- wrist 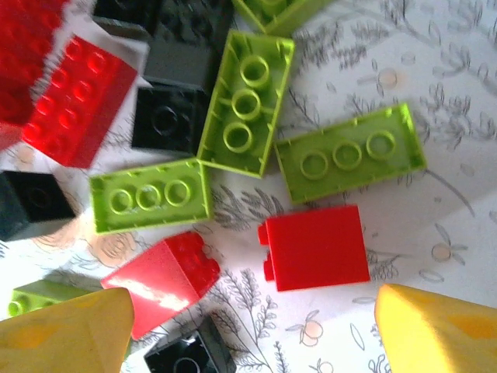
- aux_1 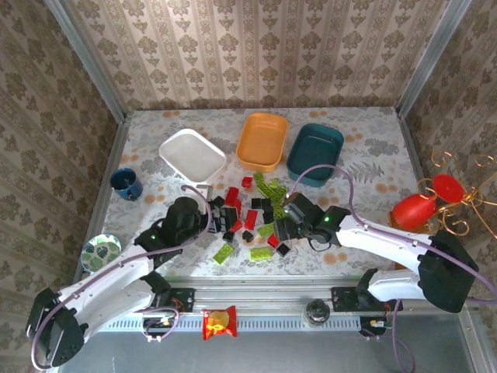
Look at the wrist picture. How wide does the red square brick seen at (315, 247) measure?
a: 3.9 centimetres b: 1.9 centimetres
a
